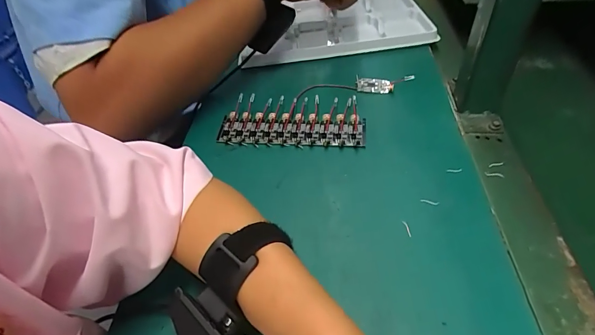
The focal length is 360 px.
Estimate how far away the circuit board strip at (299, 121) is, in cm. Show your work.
Edges: (223, 119), (365, 122)
Actual size: about 16.2 cm
Size in pixels = sqrt((365 - 223)^2 + (122 - 119)^2) = 142 px
Distance from the camera = focal length * actual size / size in pixels = 360 * 16.2 / 142 = 41.1 cm
